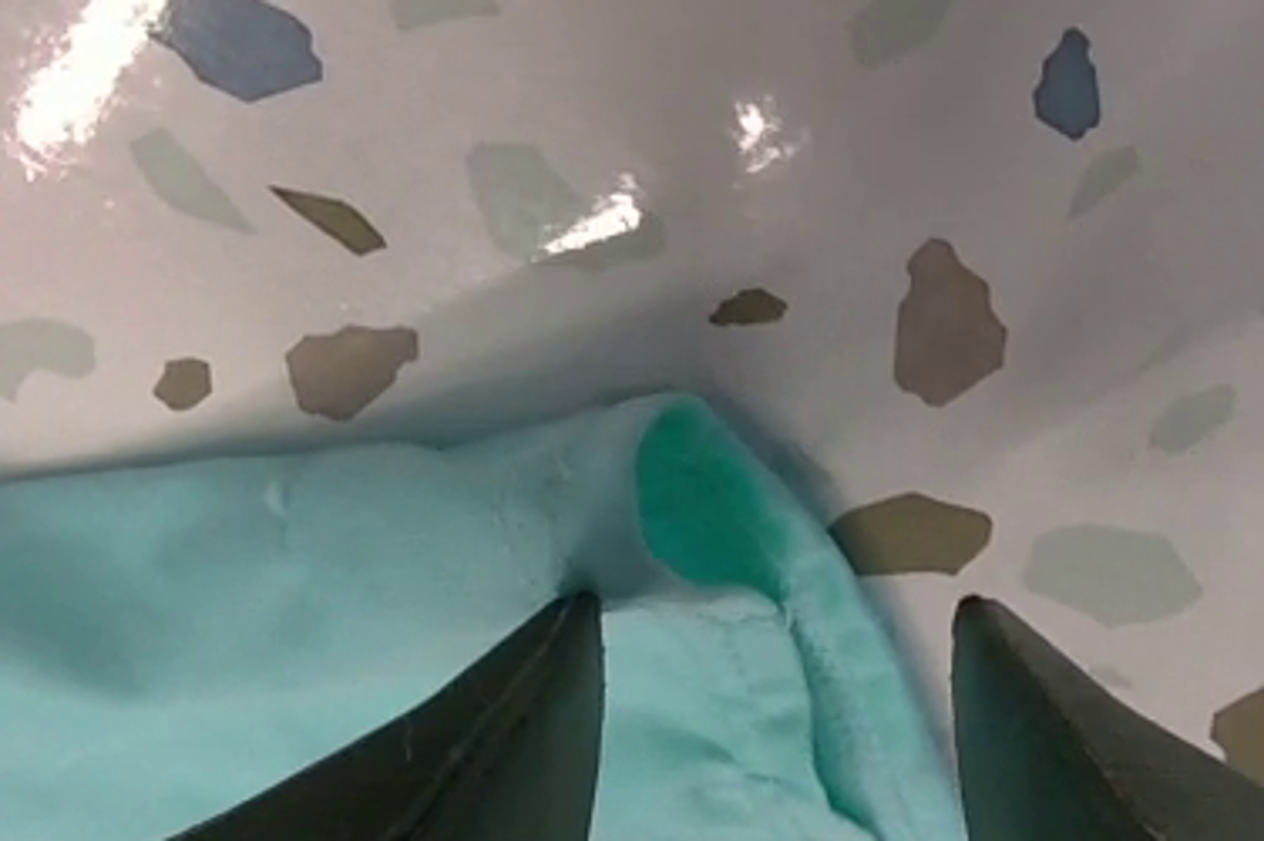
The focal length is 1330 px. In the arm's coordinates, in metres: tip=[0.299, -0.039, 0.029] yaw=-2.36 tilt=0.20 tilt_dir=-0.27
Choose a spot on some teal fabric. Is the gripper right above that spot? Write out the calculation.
Teal fabric: pixel (8, 684)
Where the gripper would land: (793, 502)
Gap right in the image ≈ -0.113 m
Gap up in the image ≈ -0.036 m
Image right, in the arm's axes = (cos(yaw), sin(yaw)) = (cos(-2.36), sin(-2.36)) = (-0.710, -0.704)
Image up, in the arm's axes = (-sin(yaw), cos(yaw)) = (0.704, -0.710)
Move = gap right * image right + gap up * image up = -0.113 * (-0.710, -0.704) + (-0.036) * (0.704, -0.710) = (0.055, 0.105) m
Goal = tip + move = (0.299, -0.039) + (0.055, 0.105) = (0.354, 0.066) m
Distance to move = sqrt(0.055^2 + 0.105^2) = 0.119 m
Lined up (within 0.02 m)? 0.119 >= 0.02, so no
